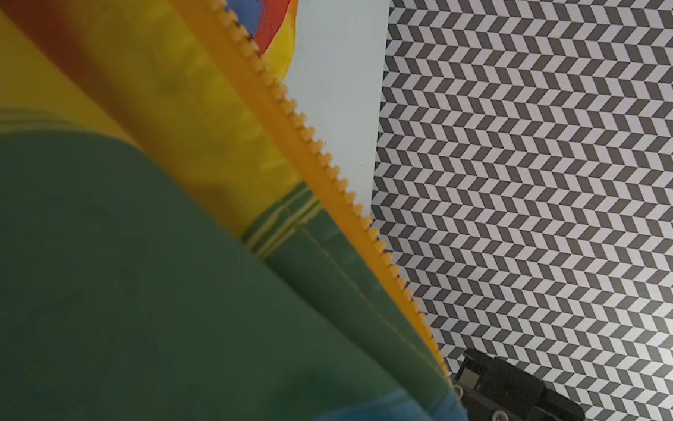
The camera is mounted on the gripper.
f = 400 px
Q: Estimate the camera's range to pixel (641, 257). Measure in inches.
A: 21.4
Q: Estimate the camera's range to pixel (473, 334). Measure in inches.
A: 27.8
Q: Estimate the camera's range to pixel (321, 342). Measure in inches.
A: 3.0
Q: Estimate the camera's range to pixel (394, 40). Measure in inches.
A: 27.4
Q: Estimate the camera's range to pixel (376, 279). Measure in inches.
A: 3.4
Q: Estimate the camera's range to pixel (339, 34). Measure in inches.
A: 20.8
